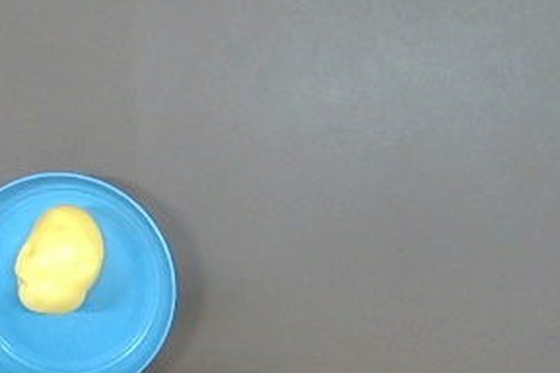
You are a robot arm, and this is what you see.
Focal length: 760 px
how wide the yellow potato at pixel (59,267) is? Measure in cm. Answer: 6.4 centimeters.
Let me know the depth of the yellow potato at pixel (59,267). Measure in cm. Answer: 60.1 centimeters.
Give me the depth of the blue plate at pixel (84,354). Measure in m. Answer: 0.665 meters.
